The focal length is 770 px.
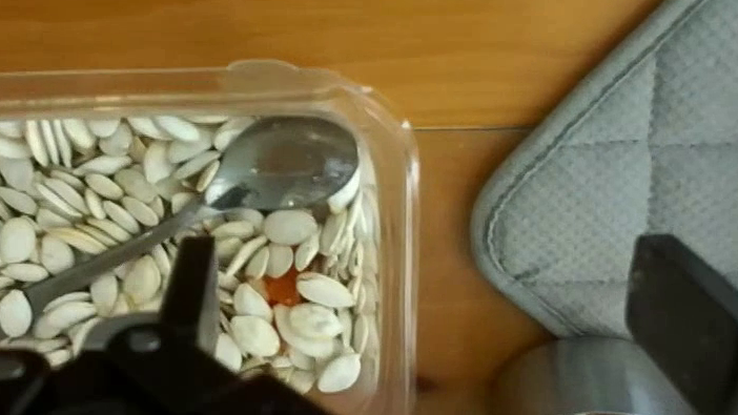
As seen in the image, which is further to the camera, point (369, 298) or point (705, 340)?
point (369, 298)

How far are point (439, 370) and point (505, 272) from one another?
2.22 inches

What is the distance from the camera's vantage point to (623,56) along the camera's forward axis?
0.26 meters

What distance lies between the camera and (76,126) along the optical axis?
24.9 centimetres

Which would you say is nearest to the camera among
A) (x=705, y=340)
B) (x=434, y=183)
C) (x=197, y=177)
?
(x=705, y=340)

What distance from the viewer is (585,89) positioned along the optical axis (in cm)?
26.6

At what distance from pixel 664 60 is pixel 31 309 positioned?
239mm

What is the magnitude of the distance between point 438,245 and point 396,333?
5.1 cm

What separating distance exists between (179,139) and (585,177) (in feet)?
0.46

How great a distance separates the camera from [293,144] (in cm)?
23.6

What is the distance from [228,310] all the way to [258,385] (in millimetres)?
179

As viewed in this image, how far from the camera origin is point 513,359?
1.045 feet

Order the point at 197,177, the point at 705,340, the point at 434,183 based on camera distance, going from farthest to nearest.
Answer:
1. the point at 434,183
2. the point at 197,177
3. the point at 705,340

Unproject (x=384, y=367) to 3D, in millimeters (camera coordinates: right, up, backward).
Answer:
(5, -53, -265)

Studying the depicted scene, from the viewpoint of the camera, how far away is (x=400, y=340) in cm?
25.4

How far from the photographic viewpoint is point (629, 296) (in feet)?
0.56

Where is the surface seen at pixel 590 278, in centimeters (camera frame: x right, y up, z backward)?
(7.9, -2.5, -29.2)

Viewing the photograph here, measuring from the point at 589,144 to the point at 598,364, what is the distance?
80mm

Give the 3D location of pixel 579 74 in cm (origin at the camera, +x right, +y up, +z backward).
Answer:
(7.1, 4.6, -27.0)

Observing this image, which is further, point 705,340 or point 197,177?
point 197,177

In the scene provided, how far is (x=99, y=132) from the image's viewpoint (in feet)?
0.82

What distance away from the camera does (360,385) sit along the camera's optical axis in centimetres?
27.0

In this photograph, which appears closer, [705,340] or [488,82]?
[705,340]
